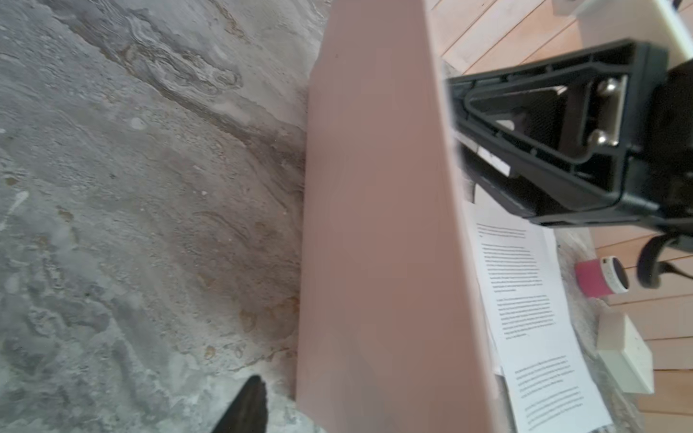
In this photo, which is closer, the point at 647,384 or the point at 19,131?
the point at 19,131

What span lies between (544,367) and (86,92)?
23.34 inches

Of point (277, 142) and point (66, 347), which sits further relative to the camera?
point (277, 142)

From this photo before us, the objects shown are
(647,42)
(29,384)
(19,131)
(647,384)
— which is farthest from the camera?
(647,384)

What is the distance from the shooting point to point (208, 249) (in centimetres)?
24.5

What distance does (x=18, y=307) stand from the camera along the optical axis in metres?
0.176

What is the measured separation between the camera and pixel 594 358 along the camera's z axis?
55.4 cm

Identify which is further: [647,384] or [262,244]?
[647,384]

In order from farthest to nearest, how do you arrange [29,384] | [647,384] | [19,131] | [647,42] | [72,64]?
[647,384] > [72,64] > [19,131] > [29,384] > [647,42]

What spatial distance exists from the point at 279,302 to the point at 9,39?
10.28 inches

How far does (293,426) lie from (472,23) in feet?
2.102

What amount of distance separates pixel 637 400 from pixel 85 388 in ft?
2.824

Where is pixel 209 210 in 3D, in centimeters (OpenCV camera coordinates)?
(-11.1, -0.5, 25.4)

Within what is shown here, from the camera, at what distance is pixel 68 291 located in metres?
0.191

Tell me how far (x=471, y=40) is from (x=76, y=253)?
0.666 metres

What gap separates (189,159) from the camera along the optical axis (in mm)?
259

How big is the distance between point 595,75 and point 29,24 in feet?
1.168

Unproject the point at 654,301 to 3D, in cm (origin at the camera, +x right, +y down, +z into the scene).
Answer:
(61.1, 15.6, 66.2)

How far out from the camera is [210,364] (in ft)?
0.731

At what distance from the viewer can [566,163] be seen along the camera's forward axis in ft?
0.457

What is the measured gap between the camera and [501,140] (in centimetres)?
14.6

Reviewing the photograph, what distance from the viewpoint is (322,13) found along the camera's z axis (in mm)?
431

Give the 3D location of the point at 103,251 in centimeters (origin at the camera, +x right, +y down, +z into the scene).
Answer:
(-16.0, 2.1, 20.7)
